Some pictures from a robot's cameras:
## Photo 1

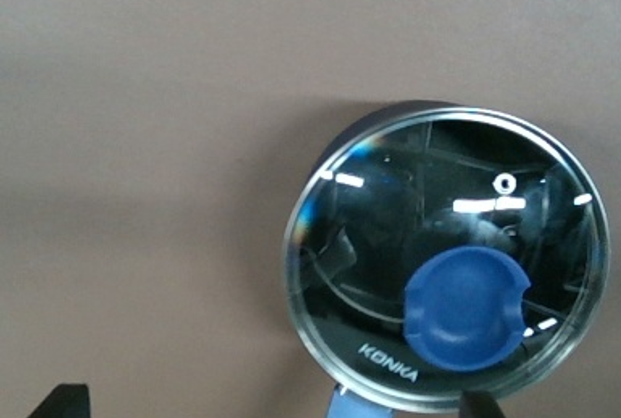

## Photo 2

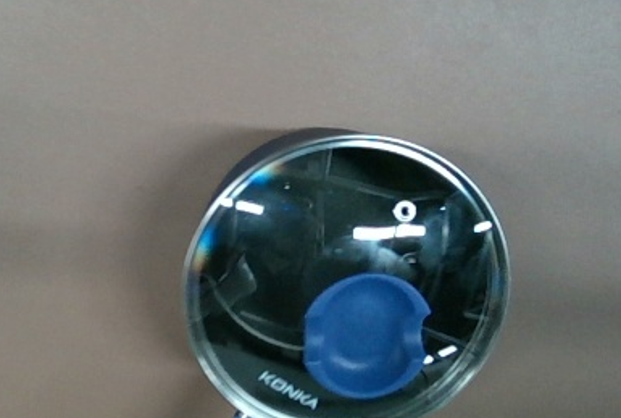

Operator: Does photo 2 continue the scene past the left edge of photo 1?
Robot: No
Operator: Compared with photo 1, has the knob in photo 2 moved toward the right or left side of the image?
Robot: Left
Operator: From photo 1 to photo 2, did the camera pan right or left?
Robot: Right
